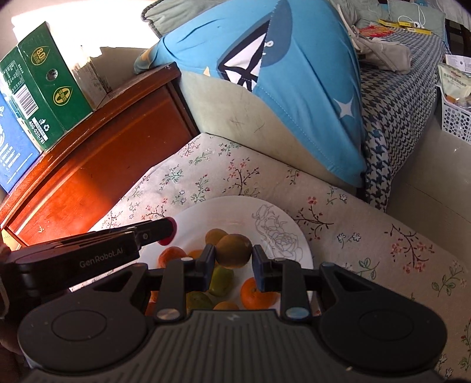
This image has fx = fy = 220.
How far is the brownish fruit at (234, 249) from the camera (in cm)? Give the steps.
Real size ≈ 2.3 cm
Edge pixels: (234, 234), (234, 268)
Size in pixels = 268 - 234 = 34 px
Depth = focal length × real size / size in pixels = 220 × 2.3 / 34 = 14.9 cm
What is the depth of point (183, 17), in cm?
44.3
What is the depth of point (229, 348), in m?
0.044
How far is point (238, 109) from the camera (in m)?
0.284
